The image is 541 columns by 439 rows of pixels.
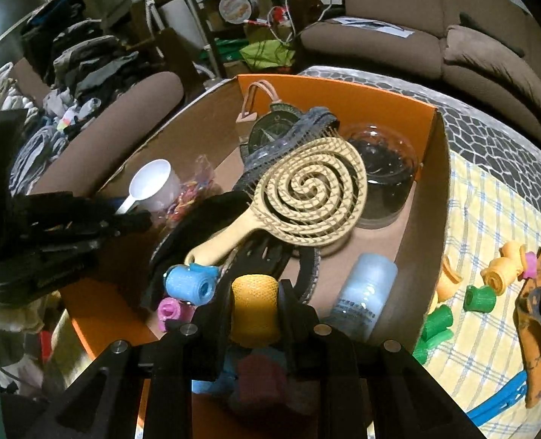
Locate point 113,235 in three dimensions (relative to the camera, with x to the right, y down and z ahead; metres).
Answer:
(-0.105, 0.010, 0.130)

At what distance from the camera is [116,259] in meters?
0.200

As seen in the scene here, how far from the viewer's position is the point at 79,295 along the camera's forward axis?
0.422 feet

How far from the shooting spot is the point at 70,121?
1.628ft

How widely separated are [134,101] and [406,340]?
81.0 centimetres

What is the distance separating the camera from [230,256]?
0.184 m

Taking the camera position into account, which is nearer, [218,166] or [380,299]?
[380,299]

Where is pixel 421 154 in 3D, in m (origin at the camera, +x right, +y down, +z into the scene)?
(0.153, -0.066, 0.191)

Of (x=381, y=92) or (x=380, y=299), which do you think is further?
(x=381, y=92)

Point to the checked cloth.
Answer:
(485, 245)

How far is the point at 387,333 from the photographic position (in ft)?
0.354

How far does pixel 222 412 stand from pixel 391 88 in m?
0.513

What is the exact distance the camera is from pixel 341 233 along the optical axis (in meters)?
0.154

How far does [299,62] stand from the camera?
3.092 ft

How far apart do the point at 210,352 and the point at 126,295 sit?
194 millimetres

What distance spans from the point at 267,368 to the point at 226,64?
1.568 m

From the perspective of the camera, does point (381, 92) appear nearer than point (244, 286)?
No

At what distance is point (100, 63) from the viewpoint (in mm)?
504
